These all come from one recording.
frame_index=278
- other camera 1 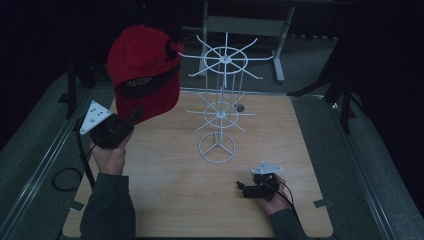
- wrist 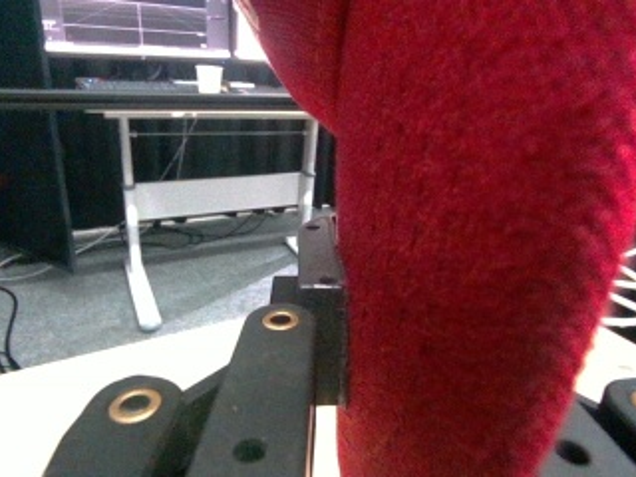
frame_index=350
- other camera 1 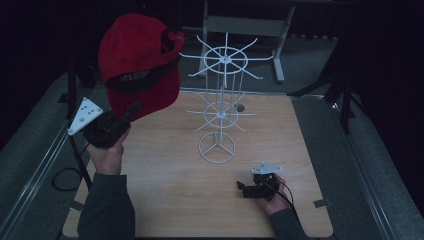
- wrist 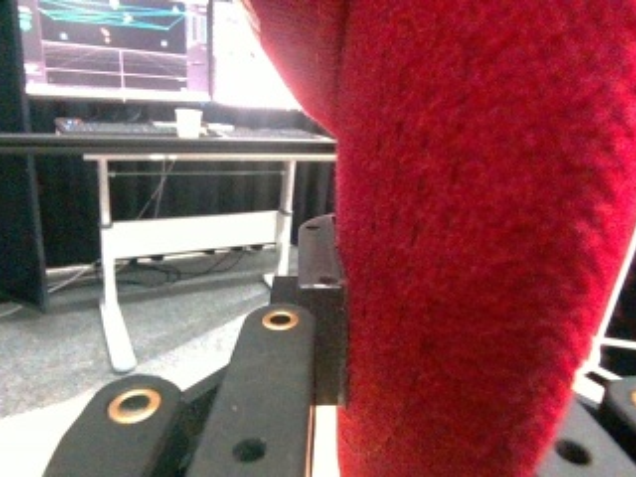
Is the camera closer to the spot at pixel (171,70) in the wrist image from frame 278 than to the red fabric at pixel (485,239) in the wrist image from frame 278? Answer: No.
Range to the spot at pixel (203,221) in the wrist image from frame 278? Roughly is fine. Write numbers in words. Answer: Two thousand three hundred twelve millimetres.
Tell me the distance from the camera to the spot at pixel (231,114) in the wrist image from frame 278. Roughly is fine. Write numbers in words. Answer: One thousand one hundred sixty-one millimetres.
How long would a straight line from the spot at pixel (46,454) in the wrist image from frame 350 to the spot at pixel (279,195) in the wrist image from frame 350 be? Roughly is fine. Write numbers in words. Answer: One thousand seven hundred forty-three millimetres.
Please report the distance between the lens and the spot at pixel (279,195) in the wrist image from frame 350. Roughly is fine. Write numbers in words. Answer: Two thousand ninety-three millimetres.
